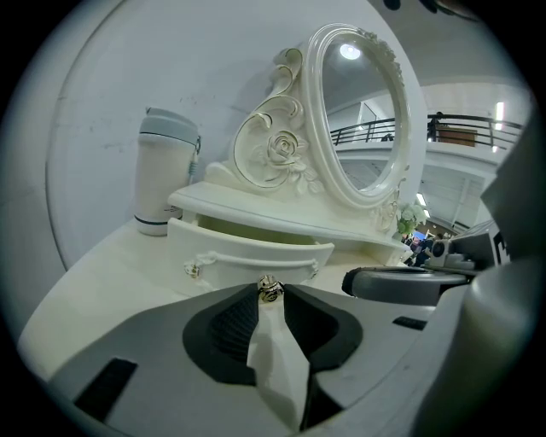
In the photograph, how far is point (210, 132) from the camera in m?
0.218

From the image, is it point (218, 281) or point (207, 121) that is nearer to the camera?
point (218, 281)

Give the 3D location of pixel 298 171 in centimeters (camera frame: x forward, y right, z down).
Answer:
(25.4, 5.1, -9.6)

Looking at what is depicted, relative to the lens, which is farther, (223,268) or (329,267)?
(329,267)

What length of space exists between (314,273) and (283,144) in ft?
0.684

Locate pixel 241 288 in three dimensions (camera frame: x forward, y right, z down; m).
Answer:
(0.094, -0.026, 0.056)

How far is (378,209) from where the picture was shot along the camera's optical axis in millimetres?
397

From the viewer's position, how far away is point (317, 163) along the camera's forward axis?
0.258 metres

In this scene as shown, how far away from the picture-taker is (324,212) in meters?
0.316

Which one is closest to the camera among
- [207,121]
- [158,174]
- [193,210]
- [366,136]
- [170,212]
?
[193,210]

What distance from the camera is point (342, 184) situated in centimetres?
28.5

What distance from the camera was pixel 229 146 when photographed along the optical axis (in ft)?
0.782

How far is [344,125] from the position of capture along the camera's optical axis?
3442 millimetres

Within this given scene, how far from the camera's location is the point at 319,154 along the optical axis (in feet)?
0.799

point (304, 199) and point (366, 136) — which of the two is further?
point (366, 136)

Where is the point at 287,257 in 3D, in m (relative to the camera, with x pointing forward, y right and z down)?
(0.120, 0.013, 0.038)

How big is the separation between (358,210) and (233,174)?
0.365m

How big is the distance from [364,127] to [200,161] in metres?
5.319

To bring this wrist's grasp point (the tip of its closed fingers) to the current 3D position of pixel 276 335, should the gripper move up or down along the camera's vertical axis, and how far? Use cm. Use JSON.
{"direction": "down", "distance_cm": 5.9}

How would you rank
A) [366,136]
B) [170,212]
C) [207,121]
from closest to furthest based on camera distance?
[170,212]
[207,121]
[366,136]

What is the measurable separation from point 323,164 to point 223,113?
240 millimetres

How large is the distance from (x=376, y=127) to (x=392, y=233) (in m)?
4.829

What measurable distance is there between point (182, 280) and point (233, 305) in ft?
0.252

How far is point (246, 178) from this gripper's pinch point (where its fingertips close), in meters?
0.177

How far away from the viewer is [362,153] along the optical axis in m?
2.974

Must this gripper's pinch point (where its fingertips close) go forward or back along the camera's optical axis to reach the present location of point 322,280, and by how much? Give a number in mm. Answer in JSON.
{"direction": "forward", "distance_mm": 93}

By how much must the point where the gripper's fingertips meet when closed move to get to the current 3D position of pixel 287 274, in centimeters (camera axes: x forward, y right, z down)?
(1.5, 0.7, 0.4)
